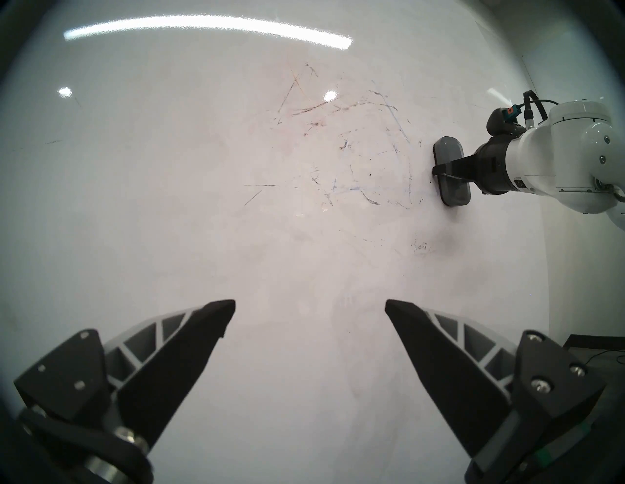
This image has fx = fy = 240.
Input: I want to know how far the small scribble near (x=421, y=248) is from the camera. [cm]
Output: 36.6 centimeters from the camera.
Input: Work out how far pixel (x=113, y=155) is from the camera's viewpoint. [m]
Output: The camera is 0.217 meters from pixel (x=113, y=155).
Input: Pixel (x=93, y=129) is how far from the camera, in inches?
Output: Estimated at 8.2 inches.
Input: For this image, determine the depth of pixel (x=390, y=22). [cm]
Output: Looks like 40.7 centimeters.
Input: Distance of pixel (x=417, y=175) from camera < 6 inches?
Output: no
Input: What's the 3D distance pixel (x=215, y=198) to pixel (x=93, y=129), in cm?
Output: That's roughly 15.6 centimeters.
